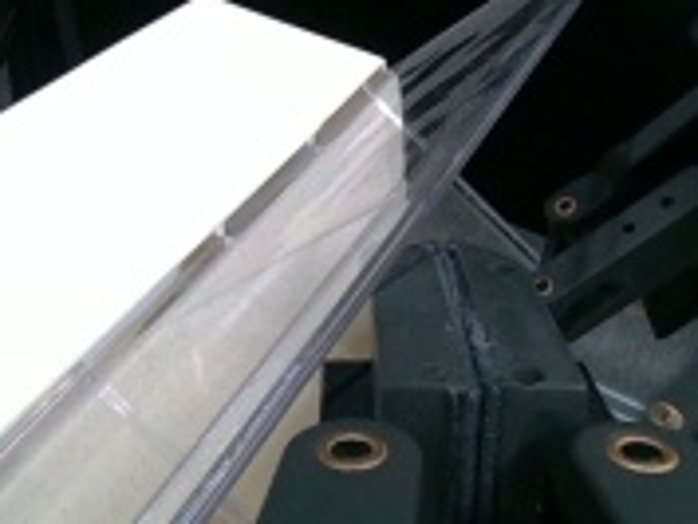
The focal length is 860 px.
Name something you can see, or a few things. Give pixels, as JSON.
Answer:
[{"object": "slanting clear panel", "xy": [479, 41]}]

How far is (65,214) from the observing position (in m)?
0.187

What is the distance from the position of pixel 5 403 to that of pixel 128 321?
30 mm

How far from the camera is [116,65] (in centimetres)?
23.0

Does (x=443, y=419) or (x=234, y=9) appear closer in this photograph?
(x=443, y=419)

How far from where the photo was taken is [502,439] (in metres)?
0.087

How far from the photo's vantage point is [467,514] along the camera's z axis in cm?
8.8

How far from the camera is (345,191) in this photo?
229mm

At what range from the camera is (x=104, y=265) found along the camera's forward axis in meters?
0.178

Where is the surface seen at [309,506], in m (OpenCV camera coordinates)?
(-0.003, 0.019, 0.066)

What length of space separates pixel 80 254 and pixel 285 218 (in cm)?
5.4

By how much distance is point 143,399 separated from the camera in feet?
0.565

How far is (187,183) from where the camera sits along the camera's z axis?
201mm

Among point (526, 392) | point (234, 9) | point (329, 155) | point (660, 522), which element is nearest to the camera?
point (660, 522)

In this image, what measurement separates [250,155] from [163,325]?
53mm

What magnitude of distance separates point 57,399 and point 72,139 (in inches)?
2.86

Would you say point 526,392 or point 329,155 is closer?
point 526,392

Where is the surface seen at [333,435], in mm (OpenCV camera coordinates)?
(-1, 15, 76)
